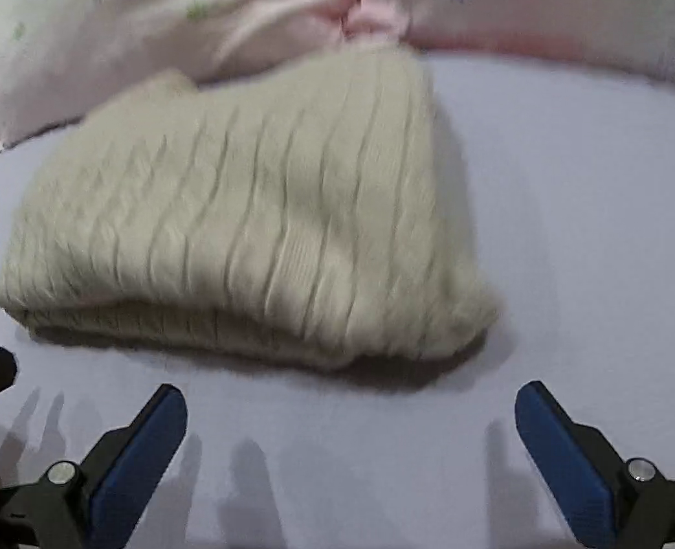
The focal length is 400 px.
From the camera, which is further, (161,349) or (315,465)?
(161,349)

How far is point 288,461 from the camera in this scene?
5.05 inches

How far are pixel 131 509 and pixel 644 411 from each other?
0.173 m

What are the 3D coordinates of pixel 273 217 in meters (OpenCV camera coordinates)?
(-0.022, -0.019, 0.132)

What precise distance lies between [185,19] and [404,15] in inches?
8.03

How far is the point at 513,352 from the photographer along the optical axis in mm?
141

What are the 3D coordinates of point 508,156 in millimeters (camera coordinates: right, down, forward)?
(100, -70, 212)

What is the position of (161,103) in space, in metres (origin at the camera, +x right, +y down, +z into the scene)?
(-0.097, -0.094, 0.190)

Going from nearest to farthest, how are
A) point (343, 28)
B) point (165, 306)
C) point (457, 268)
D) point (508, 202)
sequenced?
point (457, 268) → point (165, 306) → point (508, 202) → point (343, 28)

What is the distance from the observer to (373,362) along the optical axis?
0.147 m

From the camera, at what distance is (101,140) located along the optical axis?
0.170 meters

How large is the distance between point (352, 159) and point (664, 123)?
0.990ft

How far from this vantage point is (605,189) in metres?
0.188

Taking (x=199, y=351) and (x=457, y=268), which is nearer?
(x=457, y=268)

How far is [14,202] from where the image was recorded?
1.046 feet

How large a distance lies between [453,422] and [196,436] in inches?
3.78

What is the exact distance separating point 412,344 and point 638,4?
0.385 m

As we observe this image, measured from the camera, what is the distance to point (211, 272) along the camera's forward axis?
0.122m

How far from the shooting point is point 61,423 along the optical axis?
0.490 ft

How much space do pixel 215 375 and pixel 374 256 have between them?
84mm

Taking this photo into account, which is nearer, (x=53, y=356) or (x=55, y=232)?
(x=55, y=232)

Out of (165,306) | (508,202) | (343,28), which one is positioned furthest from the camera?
(343,28)

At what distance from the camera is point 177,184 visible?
143 millimetres
